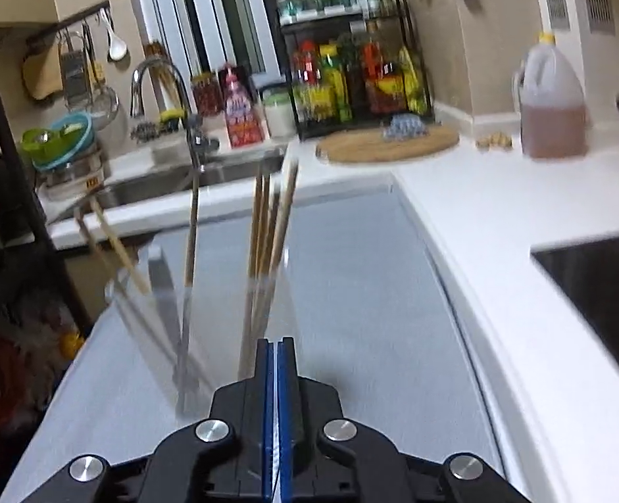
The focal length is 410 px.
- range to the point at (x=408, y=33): 109.6 cm
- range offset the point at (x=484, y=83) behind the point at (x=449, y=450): 49.8 cm
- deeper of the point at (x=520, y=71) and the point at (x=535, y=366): The point at (x=520, y=71)
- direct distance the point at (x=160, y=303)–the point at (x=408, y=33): 115.3 cm
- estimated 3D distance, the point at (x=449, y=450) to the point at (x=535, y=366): 9.6 cm
